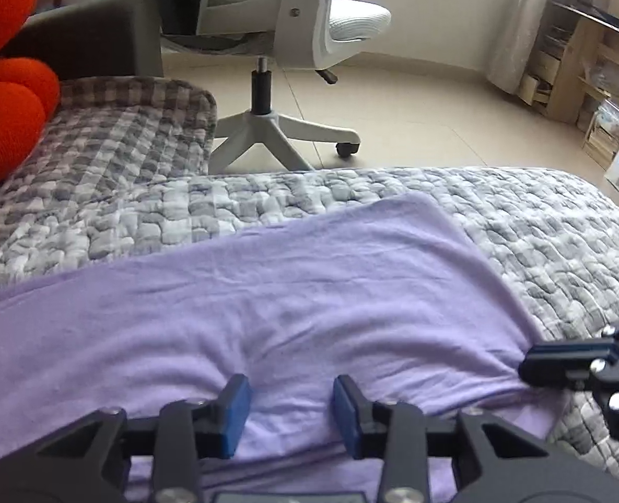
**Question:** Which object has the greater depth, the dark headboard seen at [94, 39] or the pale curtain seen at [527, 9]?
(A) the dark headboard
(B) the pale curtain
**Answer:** B

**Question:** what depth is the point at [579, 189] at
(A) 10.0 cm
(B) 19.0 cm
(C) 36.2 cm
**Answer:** C

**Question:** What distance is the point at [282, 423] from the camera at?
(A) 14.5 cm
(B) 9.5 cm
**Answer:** A

